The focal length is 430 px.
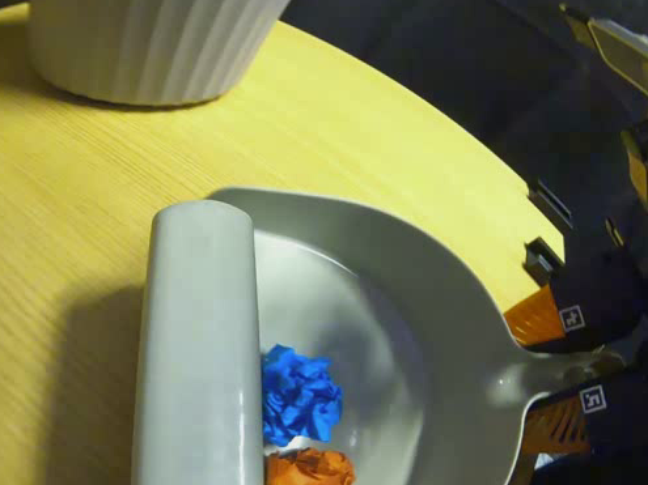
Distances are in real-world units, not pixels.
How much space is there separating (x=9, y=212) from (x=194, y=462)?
6.87 inches

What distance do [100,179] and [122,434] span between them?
0.516 ft

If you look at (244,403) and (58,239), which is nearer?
(244,403)

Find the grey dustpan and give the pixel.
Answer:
[428,292]

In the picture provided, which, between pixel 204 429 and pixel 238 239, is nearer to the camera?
pixel 204 429

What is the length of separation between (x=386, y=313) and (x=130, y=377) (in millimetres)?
141

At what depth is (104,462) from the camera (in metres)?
0.13

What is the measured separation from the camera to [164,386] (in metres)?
0.10

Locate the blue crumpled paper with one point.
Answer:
(300, 394)

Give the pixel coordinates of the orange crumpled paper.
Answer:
[310, 475]

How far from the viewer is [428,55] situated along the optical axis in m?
0.52

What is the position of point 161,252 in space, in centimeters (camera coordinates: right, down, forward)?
(-5.3, 0.3, 13.0)

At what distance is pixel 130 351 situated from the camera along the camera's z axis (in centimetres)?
16.7

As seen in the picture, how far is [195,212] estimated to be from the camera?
5.67 inches

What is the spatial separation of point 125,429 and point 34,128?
0.690ft

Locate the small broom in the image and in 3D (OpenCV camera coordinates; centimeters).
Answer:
(195, 383), at (-3.4, 4.3, 10.3)

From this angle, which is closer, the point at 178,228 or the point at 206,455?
the point at 206,455

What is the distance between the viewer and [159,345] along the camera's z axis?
10.8 cm

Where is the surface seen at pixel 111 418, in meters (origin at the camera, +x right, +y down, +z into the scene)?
(-0.088, 0.084, 0.145)

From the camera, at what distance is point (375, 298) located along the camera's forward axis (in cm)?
22.9

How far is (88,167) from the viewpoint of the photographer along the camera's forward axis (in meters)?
0.21
